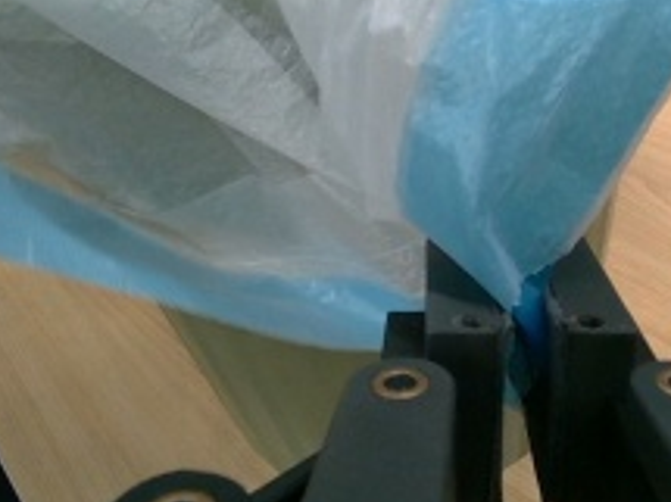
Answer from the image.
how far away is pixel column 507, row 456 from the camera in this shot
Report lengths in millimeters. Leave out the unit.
247
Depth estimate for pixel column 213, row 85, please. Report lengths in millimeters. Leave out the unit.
118
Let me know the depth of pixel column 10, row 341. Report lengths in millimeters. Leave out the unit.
373
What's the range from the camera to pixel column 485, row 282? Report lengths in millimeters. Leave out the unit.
90
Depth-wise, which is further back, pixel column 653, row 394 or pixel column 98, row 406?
pixel column 98, row 406
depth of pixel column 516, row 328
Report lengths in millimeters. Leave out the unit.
90
